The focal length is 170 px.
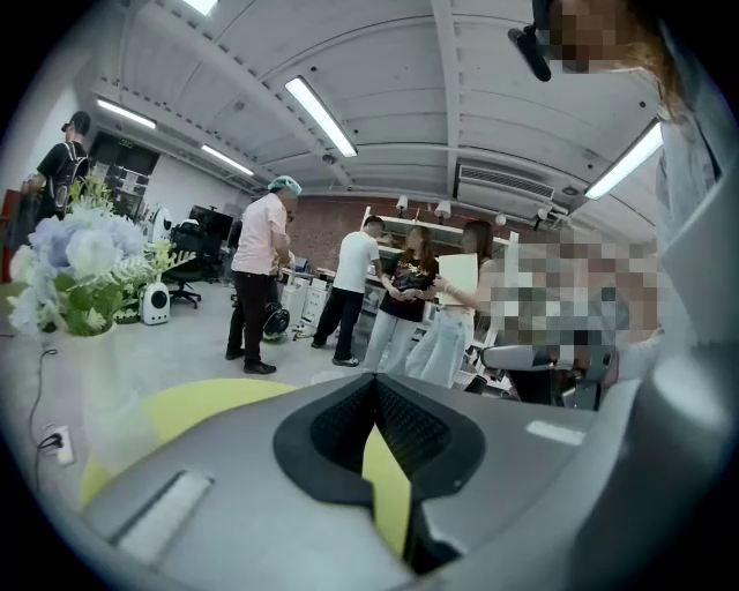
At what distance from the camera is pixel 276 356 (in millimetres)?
1539

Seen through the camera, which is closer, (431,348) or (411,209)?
(431,348)

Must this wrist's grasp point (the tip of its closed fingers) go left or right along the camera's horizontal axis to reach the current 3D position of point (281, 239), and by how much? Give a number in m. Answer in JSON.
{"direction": "left", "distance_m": 0.639}

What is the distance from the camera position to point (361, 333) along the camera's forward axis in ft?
7.009

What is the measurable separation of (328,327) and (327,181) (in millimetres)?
3186

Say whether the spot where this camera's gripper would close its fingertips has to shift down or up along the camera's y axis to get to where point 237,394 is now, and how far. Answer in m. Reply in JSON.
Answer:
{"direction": "down", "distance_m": 0.162}

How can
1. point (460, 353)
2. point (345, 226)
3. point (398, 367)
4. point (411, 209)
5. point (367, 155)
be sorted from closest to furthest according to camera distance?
1. point (460, 353)
2. point (398, 367)
3. point (367, 155)
4. point (411, 209)
5. point (345, 226)

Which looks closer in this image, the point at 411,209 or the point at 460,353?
the point at 460,353

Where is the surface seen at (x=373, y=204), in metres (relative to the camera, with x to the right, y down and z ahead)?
(0.016, -1.617, 3.030)

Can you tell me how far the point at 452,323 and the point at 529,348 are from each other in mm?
965

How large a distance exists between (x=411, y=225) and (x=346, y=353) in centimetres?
177.0

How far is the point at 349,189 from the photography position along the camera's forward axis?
317.8cm

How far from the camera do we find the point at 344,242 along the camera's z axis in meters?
1.855

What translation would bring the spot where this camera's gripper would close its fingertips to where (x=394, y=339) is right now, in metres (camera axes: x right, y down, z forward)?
(0.201, 0.409, 1.534)

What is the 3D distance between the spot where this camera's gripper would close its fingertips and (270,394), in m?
0.365

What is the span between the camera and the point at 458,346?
0.995 m

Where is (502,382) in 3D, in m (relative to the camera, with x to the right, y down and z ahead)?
(1.602, 1.118, 1.716)

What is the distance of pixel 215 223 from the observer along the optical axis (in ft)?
11.348

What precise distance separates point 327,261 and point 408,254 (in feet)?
7.099

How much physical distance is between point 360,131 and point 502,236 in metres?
2.538

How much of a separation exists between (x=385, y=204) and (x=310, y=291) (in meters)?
2.012

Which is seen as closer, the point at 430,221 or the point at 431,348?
the point at 431,348

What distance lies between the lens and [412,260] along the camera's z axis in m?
1.459

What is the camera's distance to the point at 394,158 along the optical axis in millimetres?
2246

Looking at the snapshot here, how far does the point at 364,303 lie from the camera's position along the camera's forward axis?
234.6 centimetres

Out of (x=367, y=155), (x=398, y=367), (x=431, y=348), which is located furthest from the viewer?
(x=367, y=155)

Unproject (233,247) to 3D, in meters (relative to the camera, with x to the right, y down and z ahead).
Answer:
(-2.764, -0.891, 2.890)
